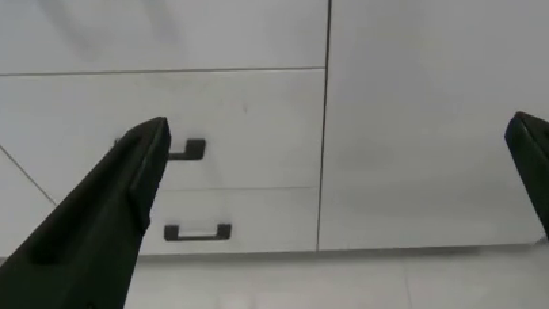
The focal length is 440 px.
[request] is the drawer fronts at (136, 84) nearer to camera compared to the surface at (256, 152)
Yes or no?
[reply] yes
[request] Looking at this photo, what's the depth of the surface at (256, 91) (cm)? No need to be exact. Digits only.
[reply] 43
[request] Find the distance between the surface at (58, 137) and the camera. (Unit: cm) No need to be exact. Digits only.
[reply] 51
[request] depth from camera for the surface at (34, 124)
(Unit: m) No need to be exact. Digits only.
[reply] 0.49
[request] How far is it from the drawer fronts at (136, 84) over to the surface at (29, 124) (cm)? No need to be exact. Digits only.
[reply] 15
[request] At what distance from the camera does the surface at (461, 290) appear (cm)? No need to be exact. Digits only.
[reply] 78
